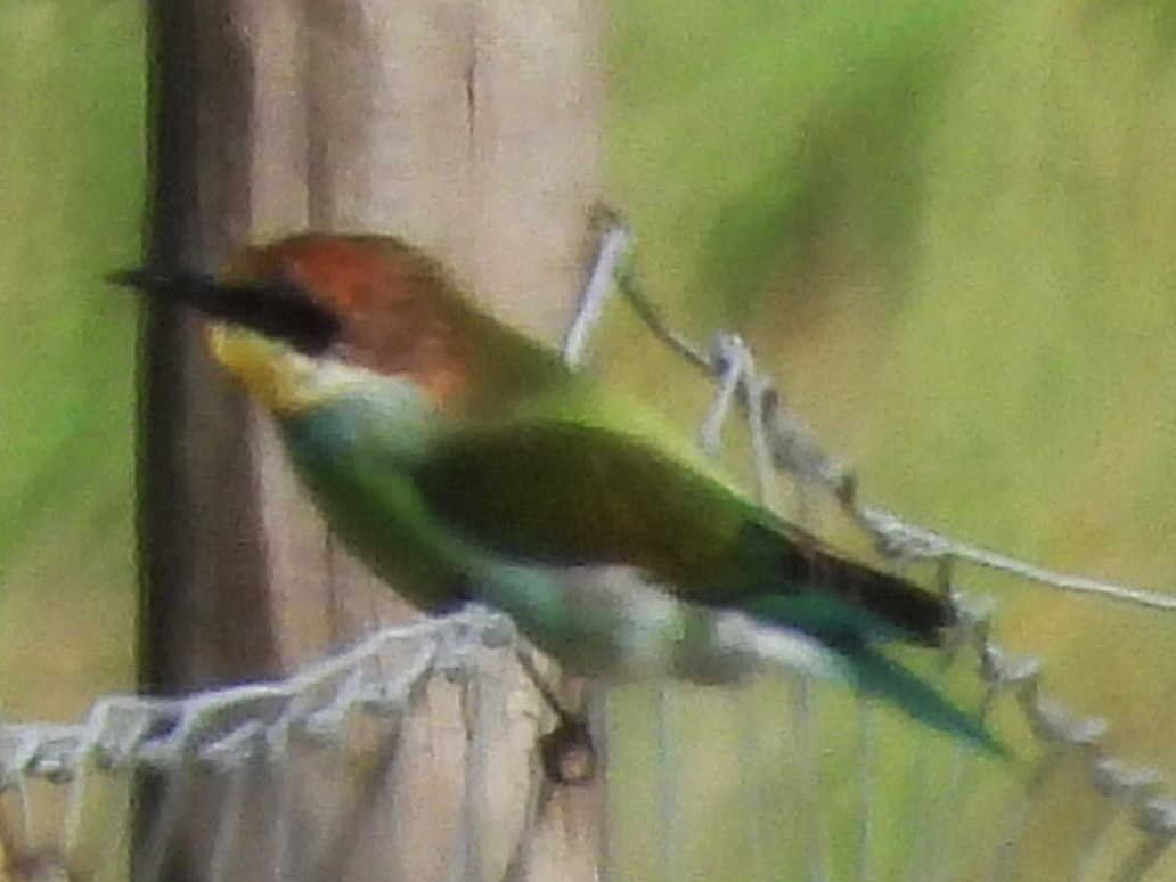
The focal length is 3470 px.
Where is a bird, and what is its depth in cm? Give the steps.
Pixel: (540, 484)
Edges: (123, 272), (998, 751)
Span in the image = √((998 - 123)² + (751 - 272)²) = 998 px
Actual span ≈ 18.0 cm
Distance from the camera = focal length × actual span / span in the image = 3470 × 18.0 / 998 = 62.6 cm
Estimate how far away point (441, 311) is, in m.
0.617
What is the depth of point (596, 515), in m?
0.626
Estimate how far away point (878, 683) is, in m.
0.640
